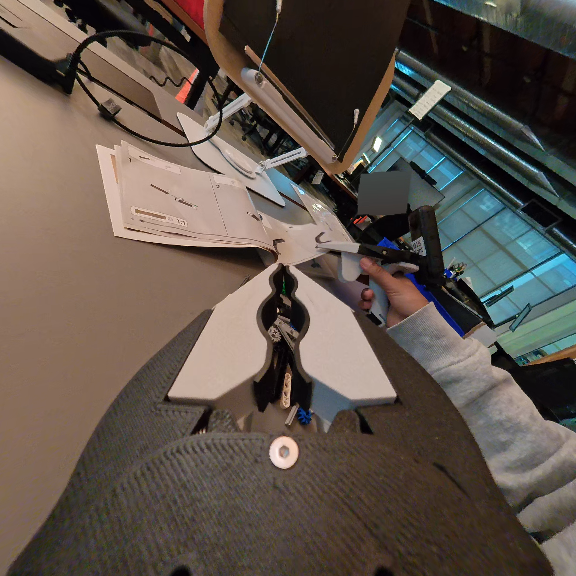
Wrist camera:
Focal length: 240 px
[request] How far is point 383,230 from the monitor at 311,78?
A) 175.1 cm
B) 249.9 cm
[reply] B
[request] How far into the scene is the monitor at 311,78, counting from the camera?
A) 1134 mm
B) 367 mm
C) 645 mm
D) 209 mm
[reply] B
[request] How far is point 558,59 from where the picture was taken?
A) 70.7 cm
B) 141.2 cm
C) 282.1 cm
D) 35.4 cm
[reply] C
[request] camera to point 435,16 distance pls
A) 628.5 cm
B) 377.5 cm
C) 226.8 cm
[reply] B
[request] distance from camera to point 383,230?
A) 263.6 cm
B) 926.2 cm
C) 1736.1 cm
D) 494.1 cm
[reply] A
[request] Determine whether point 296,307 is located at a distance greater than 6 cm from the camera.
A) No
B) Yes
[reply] B
